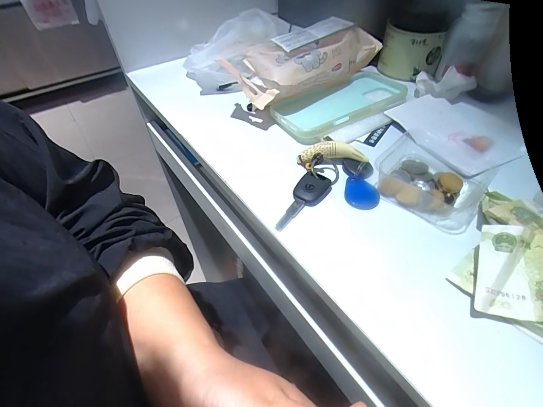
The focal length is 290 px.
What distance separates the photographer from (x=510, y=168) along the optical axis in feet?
0.954

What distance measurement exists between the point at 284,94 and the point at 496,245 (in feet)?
0.888

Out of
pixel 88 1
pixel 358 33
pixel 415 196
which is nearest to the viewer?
pixel 415 196

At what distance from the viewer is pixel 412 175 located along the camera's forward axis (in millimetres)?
284

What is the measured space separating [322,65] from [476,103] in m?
0.211

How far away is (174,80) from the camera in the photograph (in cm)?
46.5

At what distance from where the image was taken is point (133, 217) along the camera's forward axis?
0.266 meters

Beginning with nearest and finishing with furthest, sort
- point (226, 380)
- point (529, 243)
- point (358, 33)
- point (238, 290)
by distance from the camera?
1. point (226, 380)
2. point (529, 243)
3. point (358, 33)
4. point (238, 290)

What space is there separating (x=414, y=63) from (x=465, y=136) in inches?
5.80

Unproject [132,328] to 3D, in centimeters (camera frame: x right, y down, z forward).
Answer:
(-9.6, 8.7, 20.3)

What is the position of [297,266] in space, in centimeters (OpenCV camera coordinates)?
(2.1, 5.0, 23.5)

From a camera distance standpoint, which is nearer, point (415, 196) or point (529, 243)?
point (529, 243)

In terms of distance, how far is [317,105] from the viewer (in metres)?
0.379

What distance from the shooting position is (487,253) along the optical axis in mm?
203

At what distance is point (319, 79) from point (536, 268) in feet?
0.960

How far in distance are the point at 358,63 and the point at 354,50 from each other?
27mm

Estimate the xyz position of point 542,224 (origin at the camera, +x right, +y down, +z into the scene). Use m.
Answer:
(0.199, 0.016, 0.216)

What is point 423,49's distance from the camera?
15.49 inches

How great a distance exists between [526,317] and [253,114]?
0.328m

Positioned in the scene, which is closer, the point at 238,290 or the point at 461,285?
the point at 461,285

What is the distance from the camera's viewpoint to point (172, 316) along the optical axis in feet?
0.679

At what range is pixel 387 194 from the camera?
27.3 centimetres

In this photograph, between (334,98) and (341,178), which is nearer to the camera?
(341,178)
